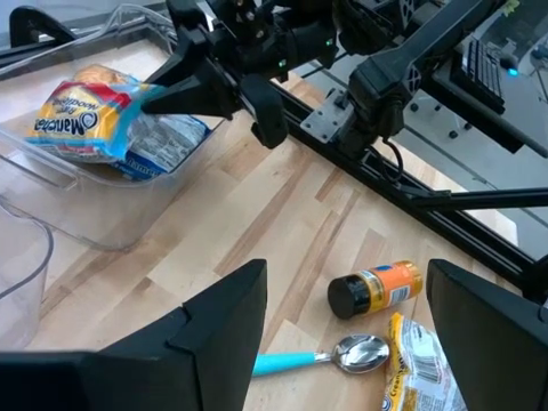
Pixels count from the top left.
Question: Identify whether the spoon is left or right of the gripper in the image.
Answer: right

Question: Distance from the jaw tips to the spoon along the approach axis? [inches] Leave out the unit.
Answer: 7.8

